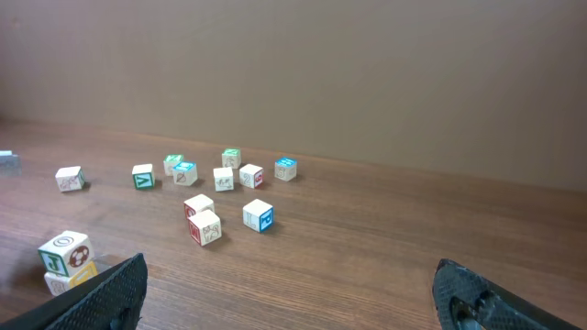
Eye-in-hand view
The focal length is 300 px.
When shrinking the frame from the left edge only, which survives the crop longest, the pale cube at (66, 252) or the blue-faced cube at (258, 210)?
Answer:
the blue-faced cube
If a sheet slid horizontally across the camera's lens and covered the pale cube at (66, 252) before the blue-faced cube at (258, 210), which side did it come in from, left or right?
Answer:
left
